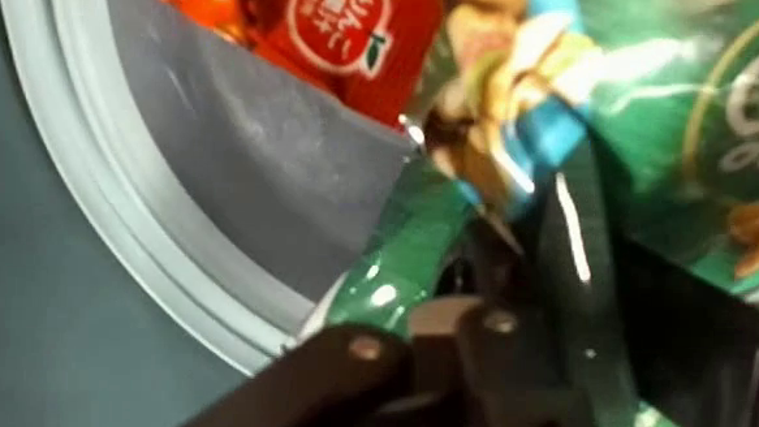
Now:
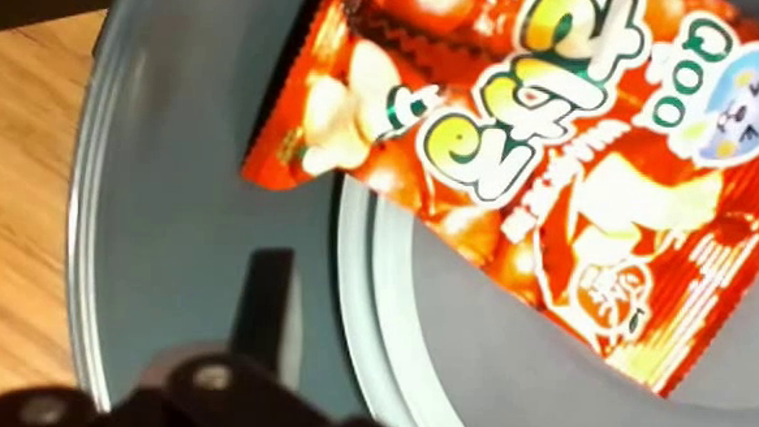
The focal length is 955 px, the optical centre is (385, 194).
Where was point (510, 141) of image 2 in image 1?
out of view
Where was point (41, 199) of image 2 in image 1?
out of view
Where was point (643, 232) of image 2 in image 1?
out of view
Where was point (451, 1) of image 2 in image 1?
out of view
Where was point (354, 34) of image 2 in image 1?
out of view
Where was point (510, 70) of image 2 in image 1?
out of view
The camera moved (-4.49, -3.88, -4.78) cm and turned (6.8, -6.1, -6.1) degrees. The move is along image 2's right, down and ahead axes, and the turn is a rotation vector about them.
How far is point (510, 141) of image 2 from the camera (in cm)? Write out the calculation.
Same point in image 1: out of view, so can't triangulate
Depth by eye ≈ 23.8 cm
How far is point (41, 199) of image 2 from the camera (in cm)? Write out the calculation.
Same point in image 1: out of view, so can't triangulate
Depth by eye ≈ 138.7 cm
